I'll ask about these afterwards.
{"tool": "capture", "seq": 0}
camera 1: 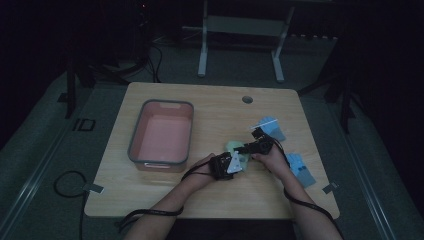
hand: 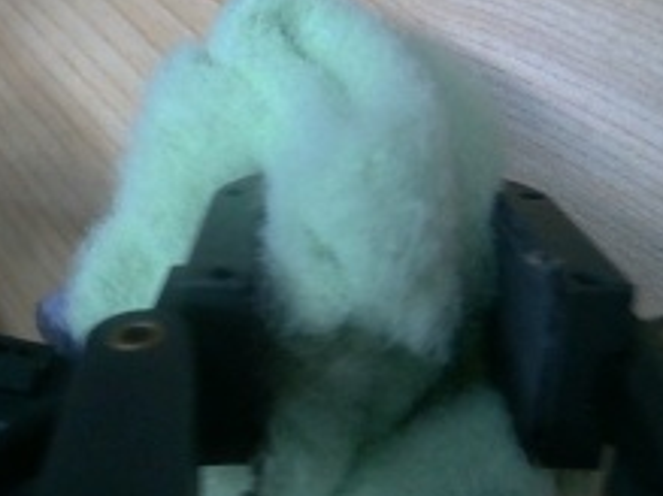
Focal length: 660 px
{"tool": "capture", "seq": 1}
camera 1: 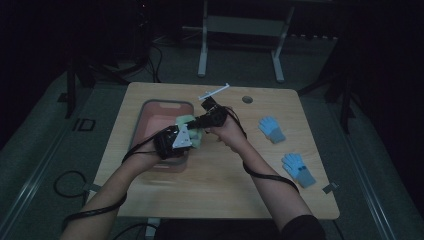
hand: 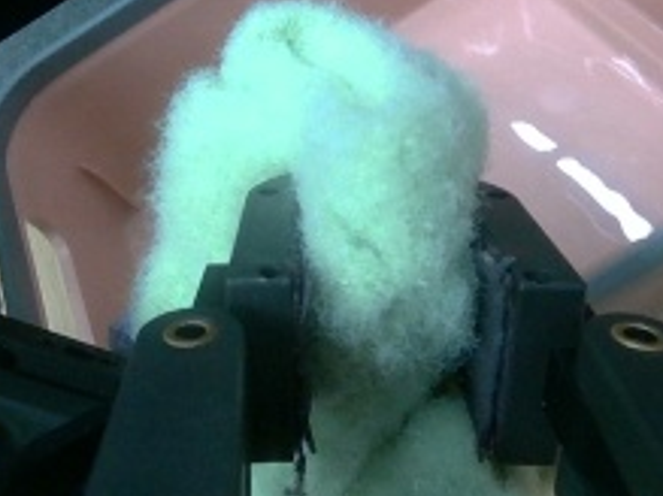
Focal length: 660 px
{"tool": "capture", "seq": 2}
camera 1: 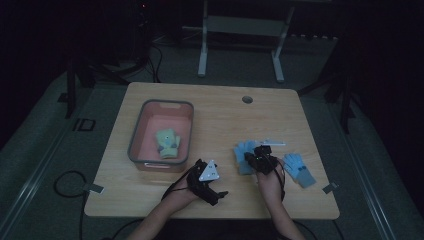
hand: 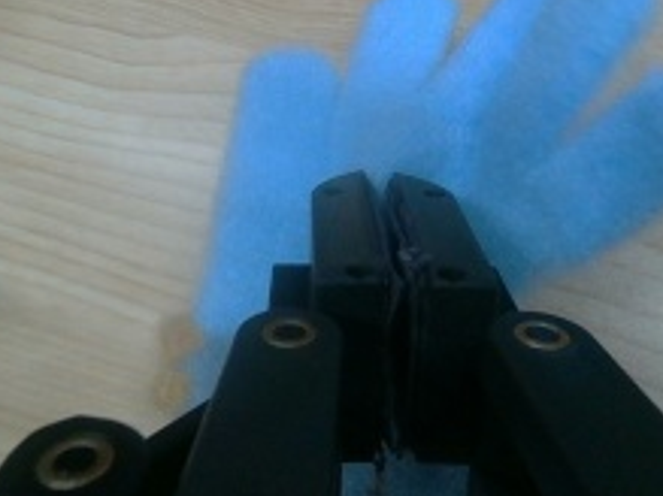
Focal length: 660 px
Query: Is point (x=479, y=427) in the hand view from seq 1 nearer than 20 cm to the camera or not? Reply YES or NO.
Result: YES.
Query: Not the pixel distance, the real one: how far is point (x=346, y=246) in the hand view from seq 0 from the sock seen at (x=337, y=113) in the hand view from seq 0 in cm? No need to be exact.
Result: 2 cm.
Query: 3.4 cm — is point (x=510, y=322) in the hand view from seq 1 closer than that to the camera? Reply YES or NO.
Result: NO.
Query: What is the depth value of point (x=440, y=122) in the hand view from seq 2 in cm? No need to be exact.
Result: 16 cm.
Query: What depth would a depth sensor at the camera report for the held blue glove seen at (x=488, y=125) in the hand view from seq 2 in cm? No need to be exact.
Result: 16 cm.
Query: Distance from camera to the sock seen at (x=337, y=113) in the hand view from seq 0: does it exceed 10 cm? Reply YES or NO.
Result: NO.
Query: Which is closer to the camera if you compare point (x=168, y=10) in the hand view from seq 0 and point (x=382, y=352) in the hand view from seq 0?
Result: Point (x=382, y=352) in the hand view from seq 0.
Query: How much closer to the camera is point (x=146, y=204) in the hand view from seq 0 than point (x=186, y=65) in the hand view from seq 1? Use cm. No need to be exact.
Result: 19 cm.
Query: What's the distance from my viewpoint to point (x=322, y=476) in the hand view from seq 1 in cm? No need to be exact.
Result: 9 cm.
